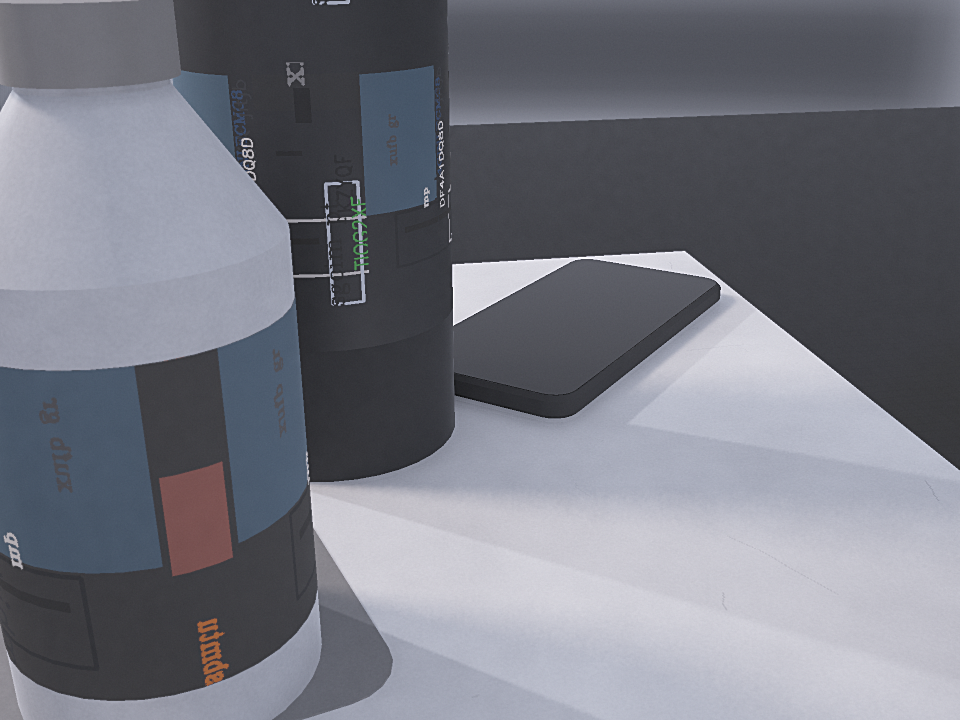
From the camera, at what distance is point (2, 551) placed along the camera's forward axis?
189 millimetres

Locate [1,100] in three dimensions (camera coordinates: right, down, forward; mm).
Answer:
(-1801, -977, 3971)

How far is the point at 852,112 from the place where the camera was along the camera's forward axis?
4.974 meters

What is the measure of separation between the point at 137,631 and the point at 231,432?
0.040 m

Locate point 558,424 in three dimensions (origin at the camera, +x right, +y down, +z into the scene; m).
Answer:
(0.025, 0.021, 0.337)

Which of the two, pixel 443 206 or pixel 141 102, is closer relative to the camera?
pixel 141 102

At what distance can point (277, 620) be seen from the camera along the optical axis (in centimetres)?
20.5

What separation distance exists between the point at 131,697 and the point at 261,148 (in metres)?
0.137

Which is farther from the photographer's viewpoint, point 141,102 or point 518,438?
point 518,438

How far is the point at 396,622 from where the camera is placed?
0.791ft

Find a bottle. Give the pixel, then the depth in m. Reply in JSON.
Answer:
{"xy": [143, 390], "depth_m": 0.173}

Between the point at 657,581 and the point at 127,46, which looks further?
the point at 657,581

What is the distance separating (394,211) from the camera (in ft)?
0.920

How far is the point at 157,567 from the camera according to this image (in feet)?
0.607

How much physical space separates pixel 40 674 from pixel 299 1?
0.524 ft

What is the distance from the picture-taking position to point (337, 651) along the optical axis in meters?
0.231

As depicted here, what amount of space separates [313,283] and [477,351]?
0.105 meters

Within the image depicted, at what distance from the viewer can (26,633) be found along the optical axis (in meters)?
0.194
